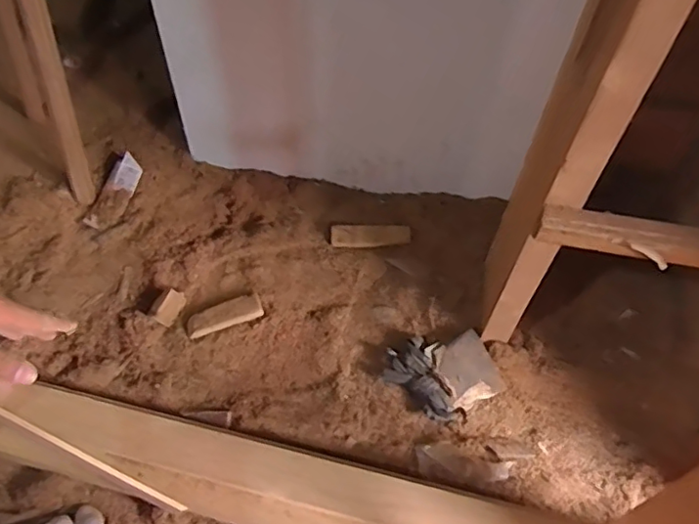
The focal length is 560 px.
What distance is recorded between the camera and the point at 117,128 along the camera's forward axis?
100.8 cm

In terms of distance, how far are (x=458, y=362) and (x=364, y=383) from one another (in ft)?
0.451

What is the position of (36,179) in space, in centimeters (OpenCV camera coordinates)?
(-54.6, -14.4, 93.2)

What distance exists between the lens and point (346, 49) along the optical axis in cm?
76.6

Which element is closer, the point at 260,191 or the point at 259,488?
the point at 259,488

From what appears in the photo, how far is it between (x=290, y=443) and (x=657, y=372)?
1.792 feet

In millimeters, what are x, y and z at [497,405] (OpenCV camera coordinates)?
(207, 204, 814)

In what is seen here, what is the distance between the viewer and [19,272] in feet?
2.880

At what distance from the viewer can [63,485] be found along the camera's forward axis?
722 mm

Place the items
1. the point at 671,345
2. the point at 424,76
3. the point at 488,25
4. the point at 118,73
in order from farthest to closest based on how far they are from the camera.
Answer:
the point at 118,73 → the point at 671,345 → the point at 424,76 → the point at 488,25

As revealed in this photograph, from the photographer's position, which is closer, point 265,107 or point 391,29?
point 391,29

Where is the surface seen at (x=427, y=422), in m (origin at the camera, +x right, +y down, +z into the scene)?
(0.106, 0.223, 0.785)

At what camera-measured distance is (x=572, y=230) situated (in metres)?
0.583

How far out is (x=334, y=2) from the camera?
2.282ft

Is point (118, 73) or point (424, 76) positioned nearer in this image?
point (424, 76)

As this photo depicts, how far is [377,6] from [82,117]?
0.678 metres

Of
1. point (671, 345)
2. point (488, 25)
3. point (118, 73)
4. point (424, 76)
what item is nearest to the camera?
point (488, 25)

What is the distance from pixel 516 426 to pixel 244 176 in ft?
1.892

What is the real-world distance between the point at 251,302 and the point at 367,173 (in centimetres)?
29.8

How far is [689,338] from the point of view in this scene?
2.814 feet

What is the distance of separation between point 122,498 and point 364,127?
0.642 meters

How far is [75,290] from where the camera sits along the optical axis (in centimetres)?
85.2

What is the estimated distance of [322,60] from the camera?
790 mm
